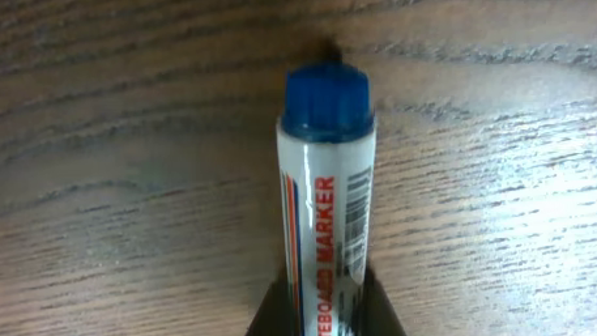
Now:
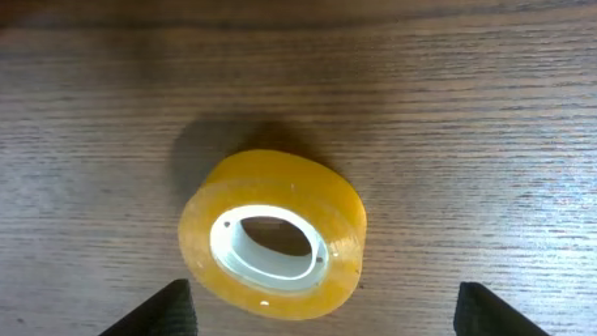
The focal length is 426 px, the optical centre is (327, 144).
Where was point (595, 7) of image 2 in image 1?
[59, 198]
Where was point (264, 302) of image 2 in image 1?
out of view
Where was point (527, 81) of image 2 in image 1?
[46, 278]
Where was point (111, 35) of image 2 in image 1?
out of view
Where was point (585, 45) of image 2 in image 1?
[79, 235]
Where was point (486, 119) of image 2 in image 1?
[34, 318]
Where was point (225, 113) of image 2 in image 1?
out of view
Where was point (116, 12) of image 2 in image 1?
out of view
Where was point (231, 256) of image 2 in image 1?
out of view
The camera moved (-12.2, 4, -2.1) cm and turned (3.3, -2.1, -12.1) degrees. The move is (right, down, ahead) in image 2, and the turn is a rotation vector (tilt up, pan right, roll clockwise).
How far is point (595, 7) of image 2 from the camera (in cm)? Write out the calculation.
Same point in image 1: (59, 198)
Lens distortion: small
Without the rotation = (59, 198) rotated by (-3.3, 2.1, 12.1) degrees = (71, 166)
Disparity in x = 71 - 595 = -524 px
Pixels from centre = 71 - 327 = -256 px
Depth = (focal length * move right - pixels from centre * move ahead) / disparity = (426 * (-12.2) - (-256) * (-2.1)) / (-524) = (-5197.2 - 537.6) / (-524) = -5734.8 / (-524) = 10.9 cm
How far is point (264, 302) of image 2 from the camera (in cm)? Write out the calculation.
Same point in image 1: out of view, so can't triangulate
Depth by eye: about 13.8 cm
